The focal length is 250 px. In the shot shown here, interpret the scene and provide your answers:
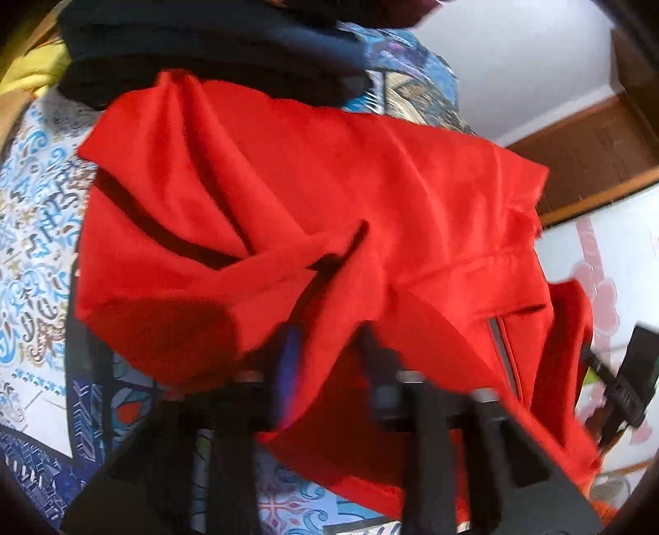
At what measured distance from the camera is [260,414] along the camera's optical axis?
60 mm

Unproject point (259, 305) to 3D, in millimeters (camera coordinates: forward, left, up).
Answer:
(111, 31, -18)

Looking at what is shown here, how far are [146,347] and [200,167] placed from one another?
0.095 m

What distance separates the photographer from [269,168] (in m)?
0.129

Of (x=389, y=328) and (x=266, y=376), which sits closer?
(x=266, y=376)

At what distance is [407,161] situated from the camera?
158 millimetres

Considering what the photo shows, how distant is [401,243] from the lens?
151 mm

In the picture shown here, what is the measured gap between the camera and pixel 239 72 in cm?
13.2

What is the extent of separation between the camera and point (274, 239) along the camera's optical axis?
4.69 inches

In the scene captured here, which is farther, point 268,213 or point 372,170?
point 372,170

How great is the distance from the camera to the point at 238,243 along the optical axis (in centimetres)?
12.0

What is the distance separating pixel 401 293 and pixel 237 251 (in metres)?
0.091

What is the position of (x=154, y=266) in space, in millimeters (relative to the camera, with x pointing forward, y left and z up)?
(104, 86, 0)

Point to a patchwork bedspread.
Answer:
(37, 198)

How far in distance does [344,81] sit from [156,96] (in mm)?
142

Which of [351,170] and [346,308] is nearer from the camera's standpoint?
[346,308]

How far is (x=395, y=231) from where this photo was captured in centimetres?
15.2

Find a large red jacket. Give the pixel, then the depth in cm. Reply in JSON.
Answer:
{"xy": [288, 173], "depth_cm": 13.4}

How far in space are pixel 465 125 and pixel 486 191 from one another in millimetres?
162
